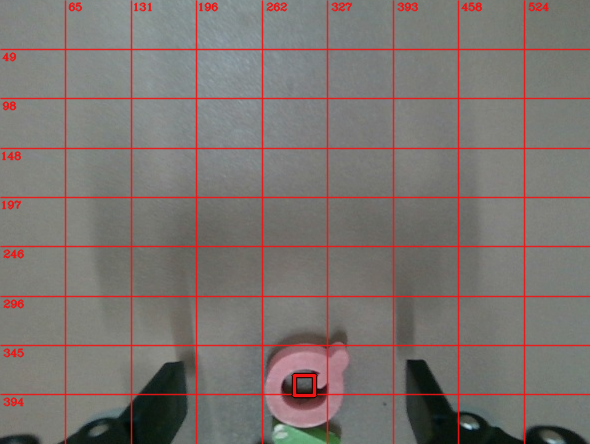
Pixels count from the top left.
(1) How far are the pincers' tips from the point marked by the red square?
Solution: 0.8 centimetres.
